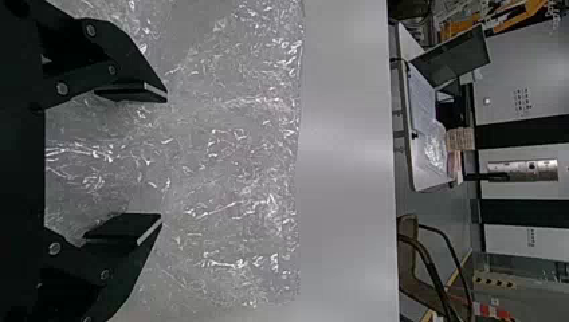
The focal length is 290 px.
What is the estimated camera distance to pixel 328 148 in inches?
12.93

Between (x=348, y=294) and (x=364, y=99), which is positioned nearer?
(x=348, y=294)

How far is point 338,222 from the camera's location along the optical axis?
334 mm

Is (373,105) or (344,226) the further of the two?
(373,105)

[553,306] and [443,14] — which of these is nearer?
[443,14]

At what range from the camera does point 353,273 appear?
0.35 metres

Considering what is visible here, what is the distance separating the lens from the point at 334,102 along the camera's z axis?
0.35m

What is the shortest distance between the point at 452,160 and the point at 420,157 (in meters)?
0.52

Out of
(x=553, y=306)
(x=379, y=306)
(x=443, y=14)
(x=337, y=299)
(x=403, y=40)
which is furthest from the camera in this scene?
(x=553, y=306)

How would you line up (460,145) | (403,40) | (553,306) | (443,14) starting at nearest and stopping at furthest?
1. (403,40)
2. (460,145)
3. (443,14)
4. (553,306)

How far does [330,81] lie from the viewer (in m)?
0.35

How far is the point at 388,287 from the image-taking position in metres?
0.42

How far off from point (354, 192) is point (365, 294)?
13.1 cm

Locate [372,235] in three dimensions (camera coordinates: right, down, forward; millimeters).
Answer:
(114, 104, 398)

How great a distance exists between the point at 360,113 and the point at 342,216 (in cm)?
14.8

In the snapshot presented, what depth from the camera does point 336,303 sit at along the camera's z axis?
0.32 metres

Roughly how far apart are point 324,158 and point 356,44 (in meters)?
0.20

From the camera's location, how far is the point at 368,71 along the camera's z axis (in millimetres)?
437

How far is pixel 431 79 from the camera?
115.0cm

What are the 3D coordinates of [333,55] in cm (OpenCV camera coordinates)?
(5.5, -12.8, 35.9)

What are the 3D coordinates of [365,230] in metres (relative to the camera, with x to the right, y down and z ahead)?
(0.101, 0.093, 0.385)

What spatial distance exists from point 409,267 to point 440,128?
884mm

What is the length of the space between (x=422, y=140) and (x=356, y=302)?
80.0cm
